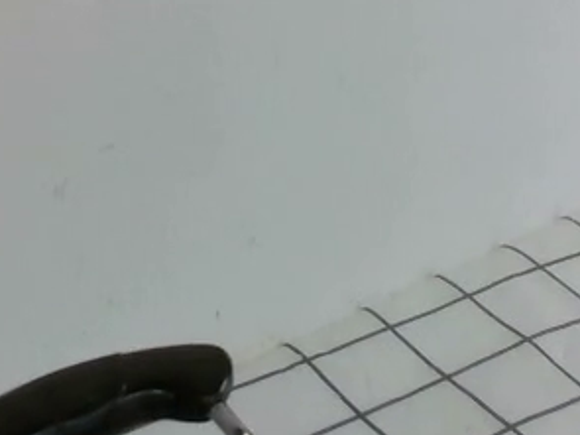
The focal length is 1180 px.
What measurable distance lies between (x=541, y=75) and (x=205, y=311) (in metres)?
0.189

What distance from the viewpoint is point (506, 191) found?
1.898 ft

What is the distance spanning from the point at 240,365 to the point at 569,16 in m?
0.211

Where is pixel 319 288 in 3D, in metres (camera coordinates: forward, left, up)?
(0.535, -0.013, -0.032)

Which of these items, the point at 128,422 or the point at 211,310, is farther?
the point at 211,310

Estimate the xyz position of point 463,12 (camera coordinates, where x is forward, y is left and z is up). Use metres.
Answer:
(0.502, -0.071, 0.084)

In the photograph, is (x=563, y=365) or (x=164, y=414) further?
(x=563, y=365)

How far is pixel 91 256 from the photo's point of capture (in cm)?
44.4

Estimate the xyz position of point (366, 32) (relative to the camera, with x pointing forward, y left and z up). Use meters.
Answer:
(0.479, -0.030, 0.073)

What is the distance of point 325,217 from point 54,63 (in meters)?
0.161

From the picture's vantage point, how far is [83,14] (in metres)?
0.393

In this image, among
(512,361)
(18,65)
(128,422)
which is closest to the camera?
(128,422)

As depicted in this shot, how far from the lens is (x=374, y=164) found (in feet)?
1.699

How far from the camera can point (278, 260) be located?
511mm

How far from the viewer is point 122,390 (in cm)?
27.1

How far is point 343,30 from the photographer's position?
472 mm

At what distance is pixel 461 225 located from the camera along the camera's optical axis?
57.2 cm

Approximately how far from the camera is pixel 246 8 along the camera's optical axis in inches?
17.22

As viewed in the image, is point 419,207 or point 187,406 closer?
point 187,406

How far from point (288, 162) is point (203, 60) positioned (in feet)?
0.231

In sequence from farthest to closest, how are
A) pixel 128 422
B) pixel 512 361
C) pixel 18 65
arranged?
1. pixel 512 361
2. pixel 18 65
3. pixel 128 422

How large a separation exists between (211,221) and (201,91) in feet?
0.194

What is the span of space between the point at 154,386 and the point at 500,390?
0.259 metres
